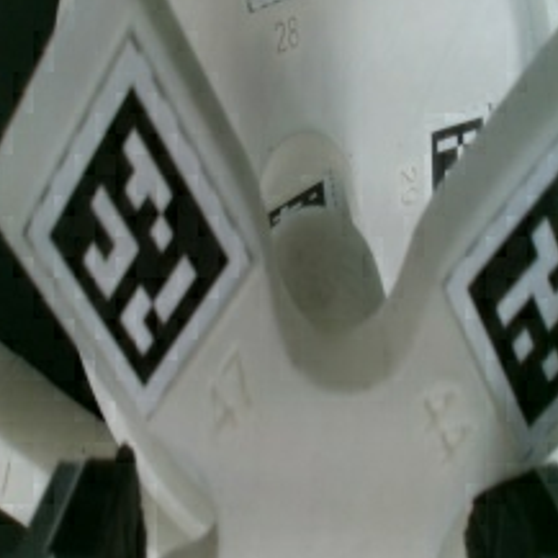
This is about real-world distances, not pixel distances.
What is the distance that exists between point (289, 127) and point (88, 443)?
0.126 m

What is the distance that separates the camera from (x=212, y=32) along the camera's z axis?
157 millimetres

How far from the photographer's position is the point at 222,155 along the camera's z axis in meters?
0.060

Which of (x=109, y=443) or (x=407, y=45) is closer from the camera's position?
(x=407, y=45)

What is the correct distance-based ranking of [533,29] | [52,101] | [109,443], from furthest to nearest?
[109,443], [533,29], [52,101]

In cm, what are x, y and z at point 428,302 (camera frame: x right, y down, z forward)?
(2.2, 0.2, 6.0)

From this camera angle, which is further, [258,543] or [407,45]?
[407,45]

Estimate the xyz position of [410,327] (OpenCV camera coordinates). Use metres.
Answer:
(0.020, 0.004, 0.061)

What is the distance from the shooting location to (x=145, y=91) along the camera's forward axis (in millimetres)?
57

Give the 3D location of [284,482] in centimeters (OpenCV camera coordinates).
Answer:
(0.1, 1.8, 6.5)

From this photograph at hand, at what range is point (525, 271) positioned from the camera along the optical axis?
62 mm

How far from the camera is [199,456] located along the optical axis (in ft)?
0.208

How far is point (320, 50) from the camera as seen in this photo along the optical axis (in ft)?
0.518

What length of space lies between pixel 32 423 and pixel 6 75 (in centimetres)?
8.4

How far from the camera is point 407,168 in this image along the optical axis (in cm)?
16.7

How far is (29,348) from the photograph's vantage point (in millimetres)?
193

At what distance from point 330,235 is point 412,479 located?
1.55 inches

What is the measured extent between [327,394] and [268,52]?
11.5 centimetres

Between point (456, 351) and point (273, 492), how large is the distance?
3.1 centimetres

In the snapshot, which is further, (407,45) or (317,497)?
(407,45)

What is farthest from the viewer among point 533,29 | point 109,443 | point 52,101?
point 109,443

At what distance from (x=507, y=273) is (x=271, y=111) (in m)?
0.115

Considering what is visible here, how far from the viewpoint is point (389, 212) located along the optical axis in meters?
0.172
